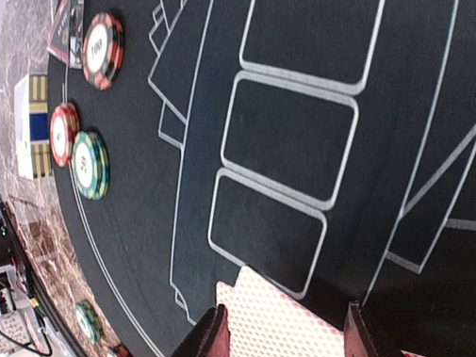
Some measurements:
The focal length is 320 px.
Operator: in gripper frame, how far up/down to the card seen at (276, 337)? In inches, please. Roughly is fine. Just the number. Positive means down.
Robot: 1
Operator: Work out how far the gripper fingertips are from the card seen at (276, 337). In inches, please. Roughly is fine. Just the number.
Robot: 1
